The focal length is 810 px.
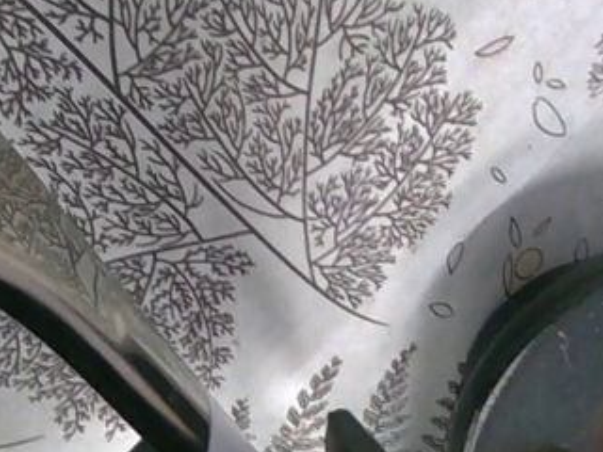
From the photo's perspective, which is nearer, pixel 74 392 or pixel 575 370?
pixel 74 392

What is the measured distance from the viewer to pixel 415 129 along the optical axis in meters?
0.149

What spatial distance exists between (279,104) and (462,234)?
50 millimetres

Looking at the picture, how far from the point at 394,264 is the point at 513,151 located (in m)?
0.031

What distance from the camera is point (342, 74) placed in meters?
0.139

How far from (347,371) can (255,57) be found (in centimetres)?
7.0

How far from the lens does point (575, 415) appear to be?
202 millimetres

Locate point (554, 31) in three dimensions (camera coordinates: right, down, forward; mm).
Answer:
(45, -35, 152)

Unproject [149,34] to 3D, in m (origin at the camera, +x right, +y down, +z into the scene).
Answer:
(-0.023, -0.028, 0.124)

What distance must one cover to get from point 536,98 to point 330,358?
0.209ft

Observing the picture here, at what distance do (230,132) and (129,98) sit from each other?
0.059ft

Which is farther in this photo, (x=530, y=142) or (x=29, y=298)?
(x=530, y=142)

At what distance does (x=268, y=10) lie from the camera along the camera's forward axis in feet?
0.424

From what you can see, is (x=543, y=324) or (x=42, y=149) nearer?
(x=42, y=149)

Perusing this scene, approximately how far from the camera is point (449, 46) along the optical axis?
14.4 centimetres

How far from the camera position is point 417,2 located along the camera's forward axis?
13.8cm

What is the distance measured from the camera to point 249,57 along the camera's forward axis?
13.1cm

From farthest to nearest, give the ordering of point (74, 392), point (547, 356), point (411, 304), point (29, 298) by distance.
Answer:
point (547, 356)
point (411, 304)
point (74, 392)
point (29, 298)

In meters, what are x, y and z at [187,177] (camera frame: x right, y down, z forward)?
(-0.019, -0.008, 0.135)

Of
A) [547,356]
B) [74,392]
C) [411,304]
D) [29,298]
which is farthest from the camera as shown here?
[547,356]

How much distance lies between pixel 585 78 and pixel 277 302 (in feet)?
0.237

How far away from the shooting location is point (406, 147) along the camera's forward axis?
15.0 cm

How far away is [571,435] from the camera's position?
8.09 inches
